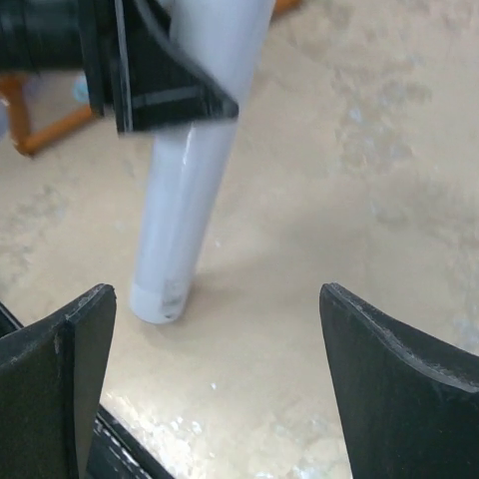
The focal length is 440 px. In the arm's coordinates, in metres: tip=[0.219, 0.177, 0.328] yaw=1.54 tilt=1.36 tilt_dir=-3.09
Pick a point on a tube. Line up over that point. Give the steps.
Tube: at (221, 27)
Going straight down, the gripper lands at: (331, 397)
Error right in the picture ≈ -0.014 m
Error up in the picture ≈ 0.188 m
Picture right, in the arm's axes = (cos(yaw), sin(yaw)) = (cos(1.54), sin(1.54)) = (0.031, 1.000)
Picture up, in the arm's axes = (-sin(yaw), cos(yaw)) = (-1.000, 0.031)
Move = error right × picture right + error up × picture up = -0.014 × (0.031, 1.000) + 0.188 × (-1.000, 0.031) = (-0.188, -0.008) m
Goal = tip + move = (0.219, 0.177) + (-0.188, -0.008) = (0.031, 0.169) m
Distance to move = √((-0.188)² + (-0.008)²) = 0.188 m
Already lined up (within 0.02 m)? 0.188 ≥ 0.02, so no
